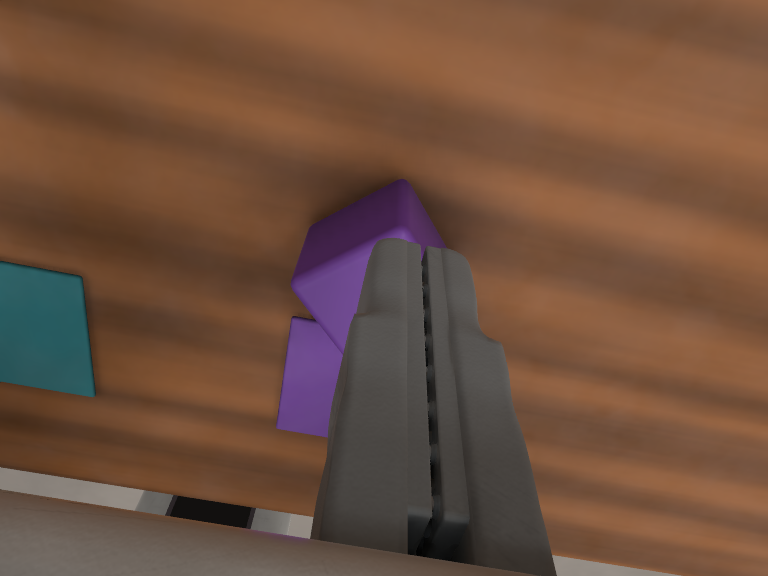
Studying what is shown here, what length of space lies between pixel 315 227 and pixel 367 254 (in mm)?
49

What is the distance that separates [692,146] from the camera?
0.21 metres

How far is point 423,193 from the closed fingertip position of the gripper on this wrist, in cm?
8.8

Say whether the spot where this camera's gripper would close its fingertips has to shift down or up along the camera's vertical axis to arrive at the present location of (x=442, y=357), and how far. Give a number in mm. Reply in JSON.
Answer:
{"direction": "down", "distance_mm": 23}

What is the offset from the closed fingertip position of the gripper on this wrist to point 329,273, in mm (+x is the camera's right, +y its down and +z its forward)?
(-27, 6, 47)

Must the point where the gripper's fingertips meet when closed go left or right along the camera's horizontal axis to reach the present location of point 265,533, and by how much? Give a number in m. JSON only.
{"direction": "left", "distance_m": 0.018}

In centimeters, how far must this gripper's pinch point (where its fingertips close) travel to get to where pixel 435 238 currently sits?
7.8

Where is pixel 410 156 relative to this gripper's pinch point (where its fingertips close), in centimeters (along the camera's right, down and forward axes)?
(0.3, -4.2, 7.4)

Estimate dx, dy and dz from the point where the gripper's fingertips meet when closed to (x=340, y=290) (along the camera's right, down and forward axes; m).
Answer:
(-0.023, 0.012, 0.051)

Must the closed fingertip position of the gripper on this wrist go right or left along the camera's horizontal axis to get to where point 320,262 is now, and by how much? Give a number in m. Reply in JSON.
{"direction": "left", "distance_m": 0.030}

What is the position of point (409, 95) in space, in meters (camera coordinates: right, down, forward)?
(0.010, -0.074, 0.207)

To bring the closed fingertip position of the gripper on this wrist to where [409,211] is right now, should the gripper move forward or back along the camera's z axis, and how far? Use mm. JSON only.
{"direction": "forward", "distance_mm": 53}

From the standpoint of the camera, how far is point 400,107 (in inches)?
8.25

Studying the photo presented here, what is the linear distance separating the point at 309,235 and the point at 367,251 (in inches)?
1.80

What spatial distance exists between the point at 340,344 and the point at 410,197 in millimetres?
63

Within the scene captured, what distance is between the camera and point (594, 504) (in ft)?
1.10

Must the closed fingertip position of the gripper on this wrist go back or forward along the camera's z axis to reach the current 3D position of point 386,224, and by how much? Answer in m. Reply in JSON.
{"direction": "forward", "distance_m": 0.045}

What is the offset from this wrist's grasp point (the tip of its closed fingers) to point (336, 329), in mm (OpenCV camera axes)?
(-26, 27, 61)

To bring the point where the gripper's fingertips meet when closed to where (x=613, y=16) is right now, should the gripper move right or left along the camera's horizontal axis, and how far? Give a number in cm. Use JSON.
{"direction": "right", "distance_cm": 7.3}

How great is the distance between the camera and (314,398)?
0.955 ft
